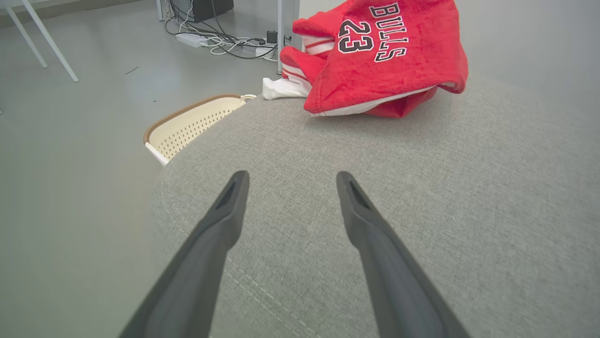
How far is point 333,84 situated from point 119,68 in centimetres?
137.3

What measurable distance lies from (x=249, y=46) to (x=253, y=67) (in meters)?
0.261

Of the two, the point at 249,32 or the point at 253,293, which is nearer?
the point at 253,293

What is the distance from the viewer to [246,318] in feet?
0.472

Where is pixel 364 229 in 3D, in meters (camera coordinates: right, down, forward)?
(0.021, 0.022, 0.075)

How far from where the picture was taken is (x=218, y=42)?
4.595 feet

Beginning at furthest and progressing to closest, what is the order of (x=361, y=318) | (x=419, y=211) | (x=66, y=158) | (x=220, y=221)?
(x=66, y=158), (x=419, y=211), (x=361, y=318), (x=220, y=221)

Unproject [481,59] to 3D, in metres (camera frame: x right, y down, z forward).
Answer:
(0.492, -0.278, 0.597)

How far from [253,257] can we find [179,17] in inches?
79.59

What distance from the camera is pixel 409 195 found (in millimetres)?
184

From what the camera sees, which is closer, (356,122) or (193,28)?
(356,122)

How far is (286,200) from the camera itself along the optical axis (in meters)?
0.187

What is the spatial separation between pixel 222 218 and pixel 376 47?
20.5 cm

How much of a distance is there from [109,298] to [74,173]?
427 millimetres

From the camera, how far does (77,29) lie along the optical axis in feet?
5.123

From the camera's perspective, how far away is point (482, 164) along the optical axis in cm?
20.6

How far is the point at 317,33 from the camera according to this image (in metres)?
0.263

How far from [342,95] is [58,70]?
1590 mm

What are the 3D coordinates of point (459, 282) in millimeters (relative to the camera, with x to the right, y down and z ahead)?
(102, 76, 142)

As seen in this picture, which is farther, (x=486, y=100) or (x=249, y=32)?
(x=249, y=32)

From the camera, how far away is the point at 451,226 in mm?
166

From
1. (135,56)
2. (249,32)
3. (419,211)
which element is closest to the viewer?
(419,211)

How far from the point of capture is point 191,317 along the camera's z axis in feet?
0.179
